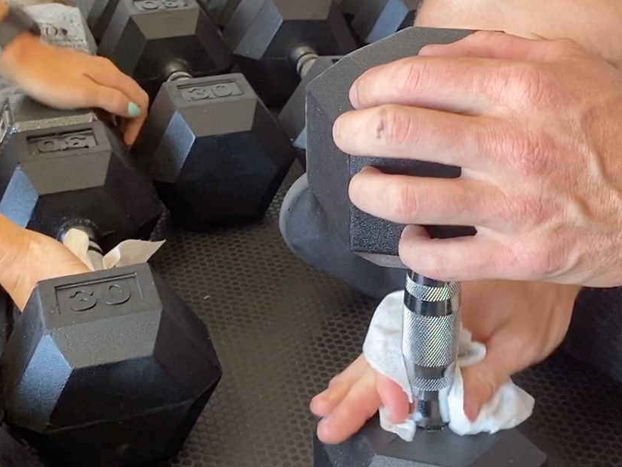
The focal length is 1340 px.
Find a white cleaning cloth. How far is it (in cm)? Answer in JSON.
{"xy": [469, 355], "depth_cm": 91.3}
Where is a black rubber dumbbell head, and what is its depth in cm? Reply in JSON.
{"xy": [347, 165], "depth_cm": 69.9}
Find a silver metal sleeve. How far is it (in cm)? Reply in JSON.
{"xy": [430, 346], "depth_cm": 77.0}
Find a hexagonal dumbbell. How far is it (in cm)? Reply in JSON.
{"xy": [427, 346], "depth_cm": 77.0}
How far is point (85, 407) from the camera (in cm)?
85.5
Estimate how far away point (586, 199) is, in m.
0.69
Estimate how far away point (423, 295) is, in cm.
74.2
